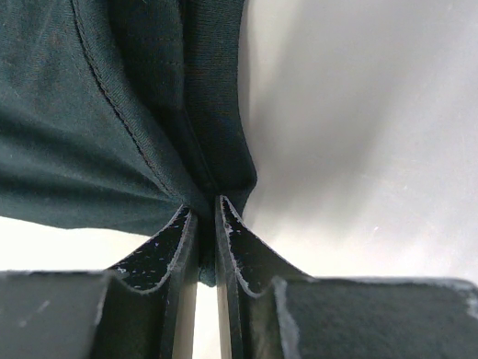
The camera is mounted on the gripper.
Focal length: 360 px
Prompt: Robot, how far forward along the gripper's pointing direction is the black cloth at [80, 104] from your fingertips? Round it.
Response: roughly 0.02 meters

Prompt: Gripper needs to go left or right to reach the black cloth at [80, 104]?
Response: left

